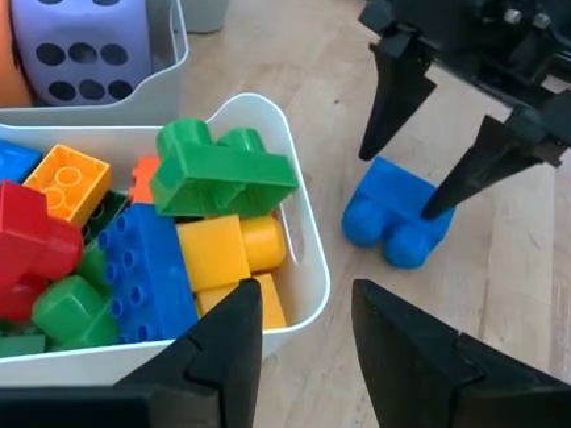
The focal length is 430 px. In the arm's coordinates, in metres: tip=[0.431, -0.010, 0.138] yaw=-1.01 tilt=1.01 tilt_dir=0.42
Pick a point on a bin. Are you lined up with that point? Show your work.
Bin: pixel (294, 260)
Where the gripper would land if lowered straight down: (227, 415)
Error right in the image ≈ 0.021 m
Error up in the image ≈ 0.058 m
Image right, in the arm's axes = (cos(yaw), sin(yaw)) = (cos(-1.01), sin(-1.01)) = (0.532, -0.847)
Image up, in the arm's axes = (-sin(yaw), cos(yaw)) = (0.847, 0.532)
Move = error right × image right + error up × image up = 0.021 × (0.532, -0.847) + 0.058 × (0.847, 0.532) = (0.060, 0.013) m
Goal = tip + move = (0.431, -0.010) + (0.060, 0.013) = (0.491, 0.003) m
Length of the move = √(0.060² + 0.013²) = 0.061 m
Lined up (within 0.02 m)? 0.061 ≥ 0.02, so no
